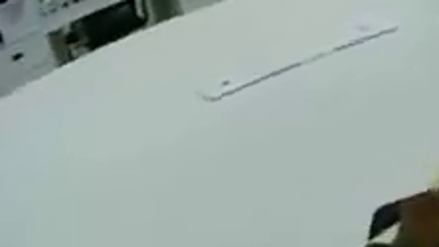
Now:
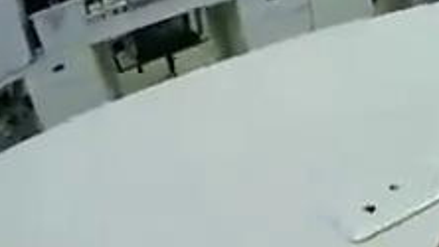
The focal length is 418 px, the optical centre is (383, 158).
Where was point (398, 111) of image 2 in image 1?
[267, 37]
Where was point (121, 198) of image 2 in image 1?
[74, 108]
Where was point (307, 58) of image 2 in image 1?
[218, 15]
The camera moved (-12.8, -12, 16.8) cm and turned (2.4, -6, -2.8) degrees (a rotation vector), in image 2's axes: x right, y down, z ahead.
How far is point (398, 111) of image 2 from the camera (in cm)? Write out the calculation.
Match in image 1: (267, 37)
Lens distortion: too large to triangulate
Depth ≈ 49.3 cm
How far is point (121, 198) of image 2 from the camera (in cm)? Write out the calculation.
Match in image 1: (74, 108)
Lens distortion: too large to triangulate
Depth ≈ 39.1 cm
